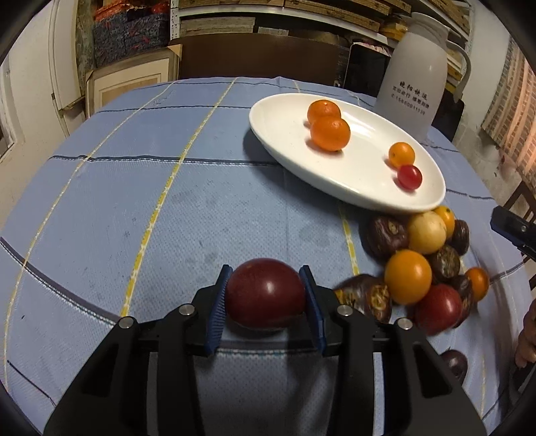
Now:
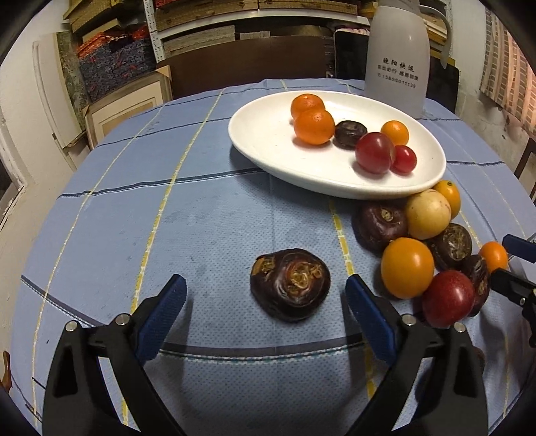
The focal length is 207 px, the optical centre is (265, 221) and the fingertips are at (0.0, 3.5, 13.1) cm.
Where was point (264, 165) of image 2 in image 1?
[285, 160]
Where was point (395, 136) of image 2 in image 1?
[403, 157]
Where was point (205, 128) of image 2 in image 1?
[216, 113]
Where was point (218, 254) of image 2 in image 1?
[230, 242]
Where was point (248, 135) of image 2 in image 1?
[267, 129]
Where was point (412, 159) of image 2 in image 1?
[418, 181]
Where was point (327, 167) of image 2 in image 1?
[341, 174]
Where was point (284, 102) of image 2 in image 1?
[301, 104]
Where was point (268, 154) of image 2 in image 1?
[286, 151]
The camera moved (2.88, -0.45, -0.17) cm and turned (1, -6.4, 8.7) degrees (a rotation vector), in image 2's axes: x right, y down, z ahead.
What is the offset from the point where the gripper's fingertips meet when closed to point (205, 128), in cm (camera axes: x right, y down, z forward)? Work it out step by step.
Match in image 1: (216, 113)
Lens distortion: noticeable, but triangulation still works here
Without the rotation = (216, 113) rotated by (-1, 6.4, -8.7) degrees = (225, 127)
Disparity in x = 225 - 205 = 20 px
Pixels from centre = 225 - 265 = -40 px
Depth = (focal length · move right - pixels from centre · move ahead) / disparity = (207 · 2.88 - (-40) · (-0.17)) / 20 = (596.16 - 6.8) / 20 = 589.36 / 20 = 29.5 cm
Right of the camera ≈ -9.4 cm
Down from the camera ≈ -14.6 cm
Offset = (right, down, depth) - fingertips = (-9.4, -14.6, 29.5) - (0.0, 3.5, 13.1) = (-9.4, -18.1, 16.4) cm
Between the fingers? no
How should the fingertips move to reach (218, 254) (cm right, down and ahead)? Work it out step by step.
Match in image 1: (230, 242)
Lens distortion: small
Without the rotation = (230, 242) rotated by (-1, 6.4, -8.7) degrees = (257, 249)
Disparity in x = 257 - 218 = 39 px
Pixels from centre = 257 - 265 = -8 px
Depth = (focal length · move right - pixels from centre · move ahead) / disparity = (207 · 2.88 - (-8) · (-0.17)) / 39 = (596.16 - 1.36) / 39 = 594.8 / 39 = 15.3 cm
Right of the camera = (x - centre x) · depth / focal length = (218 - 265) · 15.3 / 207 = -3.5 cm
Down from the camera = (y - centre y) · depth / focal length = (254 - 221) · 15.3 / 207 = 2.4 cm
Offset = (right, down, depth) - fingertips = (-3.5, 2.4, 15.3) - (0.0, 3.5, 13.1) = (-3.5, -1.1, 2.2) cm
Between the fingers? no
